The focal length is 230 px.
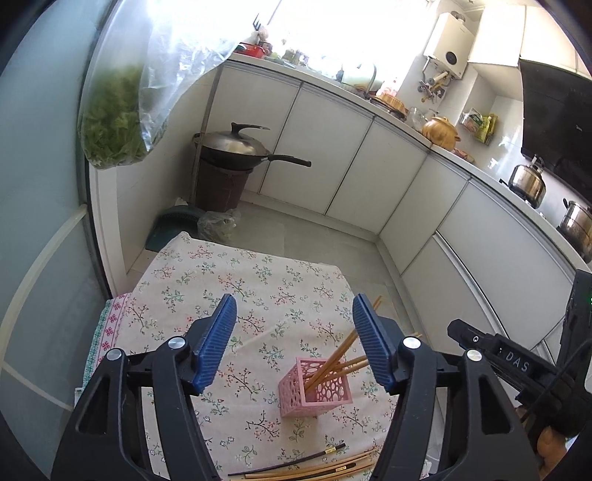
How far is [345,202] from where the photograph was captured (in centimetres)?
129.2

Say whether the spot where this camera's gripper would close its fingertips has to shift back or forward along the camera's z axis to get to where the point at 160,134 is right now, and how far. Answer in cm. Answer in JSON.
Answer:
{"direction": "forward", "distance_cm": 3.6}

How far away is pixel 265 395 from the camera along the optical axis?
0.311 m

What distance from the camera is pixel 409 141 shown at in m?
1.060

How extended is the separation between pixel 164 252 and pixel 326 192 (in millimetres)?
955

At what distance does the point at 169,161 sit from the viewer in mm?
756

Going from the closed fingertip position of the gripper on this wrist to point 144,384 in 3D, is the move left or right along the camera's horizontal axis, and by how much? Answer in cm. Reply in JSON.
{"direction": "left", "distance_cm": 5.8}

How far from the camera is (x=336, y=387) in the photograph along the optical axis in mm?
292

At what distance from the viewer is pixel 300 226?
131.4 cm

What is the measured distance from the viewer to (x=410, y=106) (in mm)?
1363

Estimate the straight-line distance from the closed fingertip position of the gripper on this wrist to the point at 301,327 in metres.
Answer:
0.342

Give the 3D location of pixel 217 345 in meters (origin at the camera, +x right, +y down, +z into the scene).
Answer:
(-0.034, 0.045, 0.088)

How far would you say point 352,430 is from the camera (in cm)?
29.4

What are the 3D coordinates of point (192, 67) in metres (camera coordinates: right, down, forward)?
(-0.098, -0.164, 0.151)

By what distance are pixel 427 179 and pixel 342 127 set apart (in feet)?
1.798

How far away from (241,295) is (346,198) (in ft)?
3.232

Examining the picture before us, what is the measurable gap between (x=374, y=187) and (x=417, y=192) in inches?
10.15

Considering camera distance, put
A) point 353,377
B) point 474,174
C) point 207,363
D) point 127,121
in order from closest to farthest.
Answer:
point 207,363 → point 127,121 → point 353,377 → point 474,174

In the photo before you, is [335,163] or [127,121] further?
[335,163]

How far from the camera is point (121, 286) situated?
38.3cm

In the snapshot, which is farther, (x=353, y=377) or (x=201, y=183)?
(x=201, y=183)

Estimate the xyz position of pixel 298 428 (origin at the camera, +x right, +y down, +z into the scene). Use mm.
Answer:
(4, 303, 277)

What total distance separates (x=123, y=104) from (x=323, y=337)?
49.4 cm

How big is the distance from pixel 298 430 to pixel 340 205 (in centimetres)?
118.0

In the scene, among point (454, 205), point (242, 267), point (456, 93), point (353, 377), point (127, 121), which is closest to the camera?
point (127, 121)

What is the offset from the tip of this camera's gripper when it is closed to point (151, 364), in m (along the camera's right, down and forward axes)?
(-0.055, 0.012, -0.065)

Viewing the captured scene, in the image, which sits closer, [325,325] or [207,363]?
[207,363]
